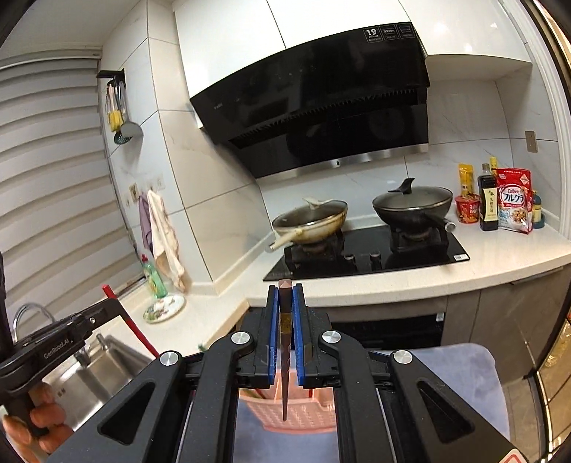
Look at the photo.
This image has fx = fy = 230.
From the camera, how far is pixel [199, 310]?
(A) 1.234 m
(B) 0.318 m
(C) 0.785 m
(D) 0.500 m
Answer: C
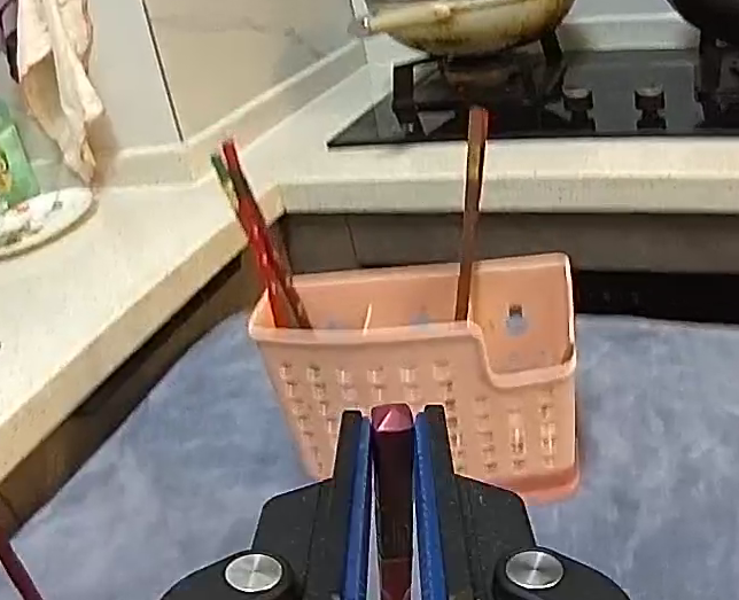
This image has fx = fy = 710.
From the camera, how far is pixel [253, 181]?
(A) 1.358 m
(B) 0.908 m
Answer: B
